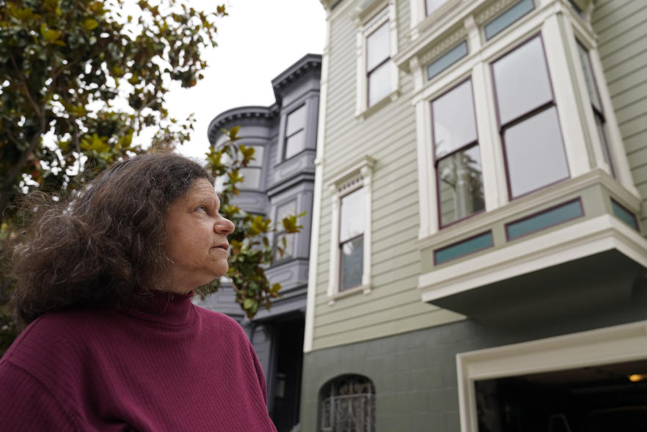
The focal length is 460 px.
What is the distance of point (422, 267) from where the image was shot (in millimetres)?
6086

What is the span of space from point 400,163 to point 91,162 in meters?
5.73

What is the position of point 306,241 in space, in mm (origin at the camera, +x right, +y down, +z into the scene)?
(-448, 673, 12231)

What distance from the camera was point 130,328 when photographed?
1.16 m

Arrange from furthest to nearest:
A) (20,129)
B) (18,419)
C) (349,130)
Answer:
(349,130) → (20,129) → (18,419)

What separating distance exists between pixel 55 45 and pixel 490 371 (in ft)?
19.8

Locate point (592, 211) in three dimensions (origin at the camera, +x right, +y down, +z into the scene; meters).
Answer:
(2.64, -0.04, 4.50)

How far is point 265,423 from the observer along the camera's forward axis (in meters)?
1.35

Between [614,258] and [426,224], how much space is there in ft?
8.11

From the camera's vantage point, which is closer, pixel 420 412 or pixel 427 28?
pixel 420 412

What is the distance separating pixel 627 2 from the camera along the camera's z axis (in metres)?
6.02

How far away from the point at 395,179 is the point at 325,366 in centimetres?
351

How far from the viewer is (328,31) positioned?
39.9ft

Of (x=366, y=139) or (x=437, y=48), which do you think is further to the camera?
(x=366, y=139)

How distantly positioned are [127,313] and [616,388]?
9.49 meters

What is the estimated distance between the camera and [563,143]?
5.22 meters

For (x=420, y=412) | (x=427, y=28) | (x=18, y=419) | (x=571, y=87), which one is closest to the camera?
(x=18, y=419)

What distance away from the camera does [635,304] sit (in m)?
4.87

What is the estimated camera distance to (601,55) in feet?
20.0

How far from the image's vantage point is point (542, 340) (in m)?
5.51

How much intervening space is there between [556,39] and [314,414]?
668 cm

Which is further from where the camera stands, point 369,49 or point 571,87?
point 369,49

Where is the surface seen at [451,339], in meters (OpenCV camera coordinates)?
(1.78, 1.71, 6.39)
